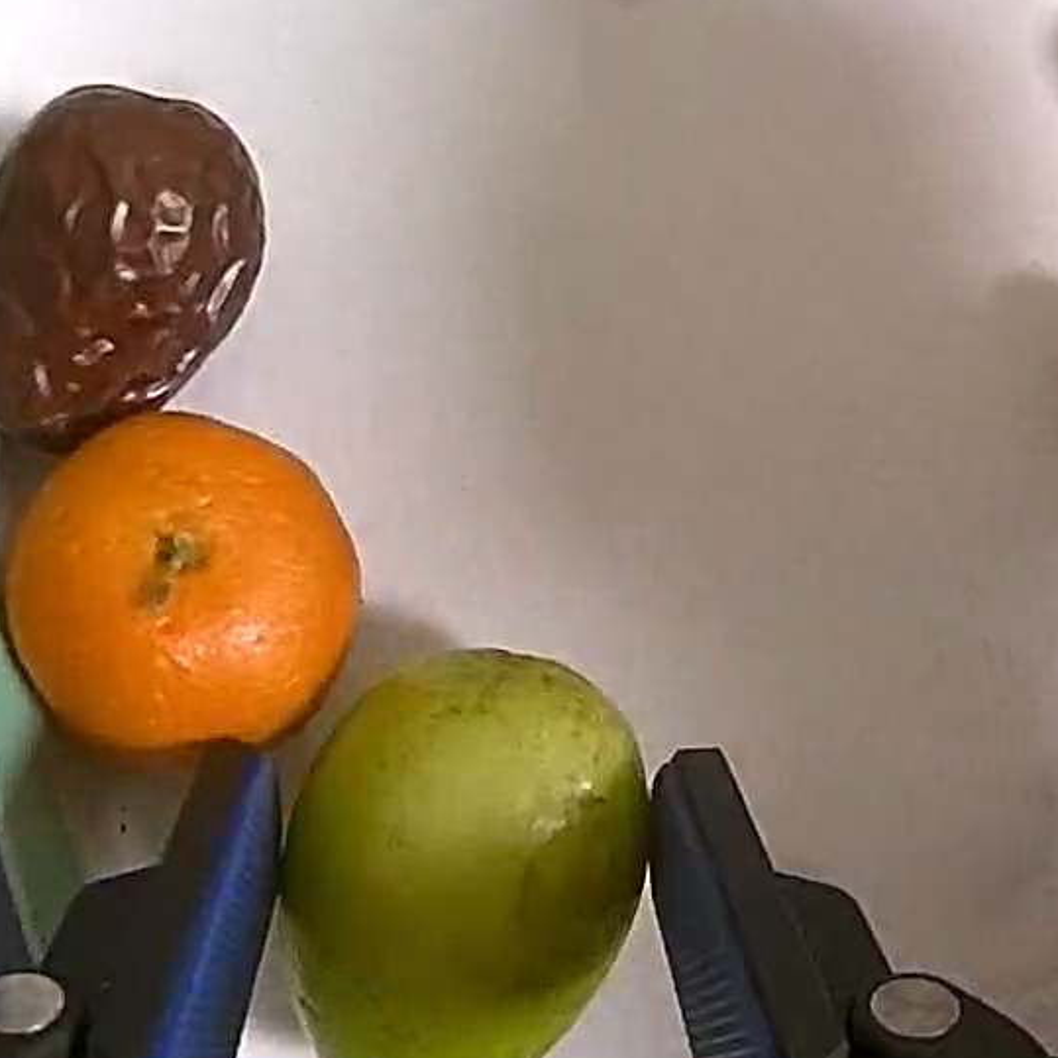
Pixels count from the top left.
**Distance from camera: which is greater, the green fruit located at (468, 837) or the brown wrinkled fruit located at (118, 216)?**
the brown wrinkled fruit

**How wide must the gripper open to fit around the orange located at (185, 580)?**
3.7 centimeters

